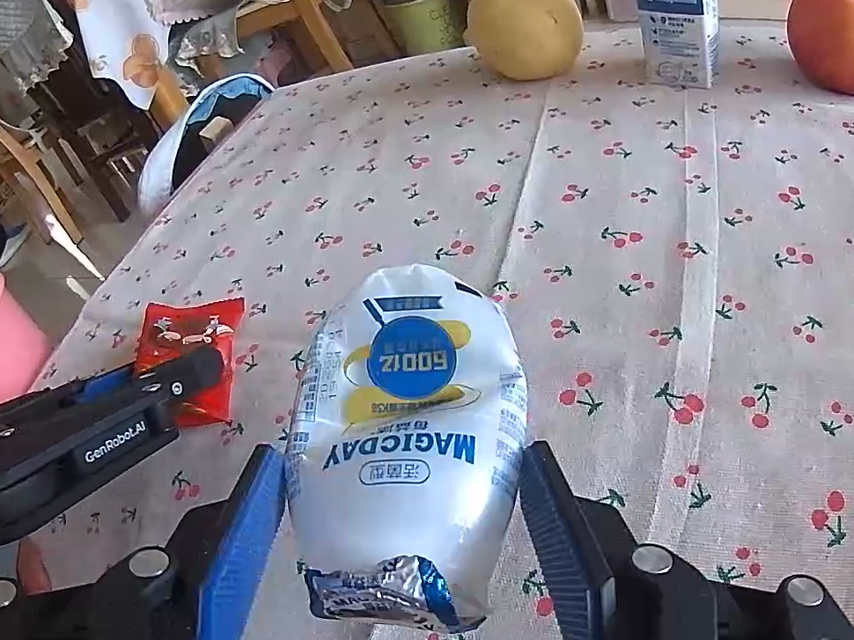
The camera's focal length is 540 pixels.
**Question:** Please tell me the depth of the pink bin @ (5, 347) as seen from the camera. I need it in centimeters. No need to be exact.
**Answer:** Approximately 32 cm.

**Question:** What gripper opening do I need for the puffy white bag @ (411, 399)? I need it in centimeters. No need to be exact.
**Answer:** Approximately 5 cm.

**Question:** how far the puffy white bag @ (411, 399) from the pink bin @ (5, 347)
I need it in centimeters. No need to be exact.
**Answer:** Approximately 36 cm.

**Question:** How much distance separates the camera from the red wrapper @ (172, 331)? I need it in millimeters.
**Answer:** Approximately 243 mm.

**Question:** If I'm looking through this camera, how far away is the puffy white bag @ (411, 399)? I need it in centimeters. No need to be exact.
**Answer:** Approximately 12 cm.

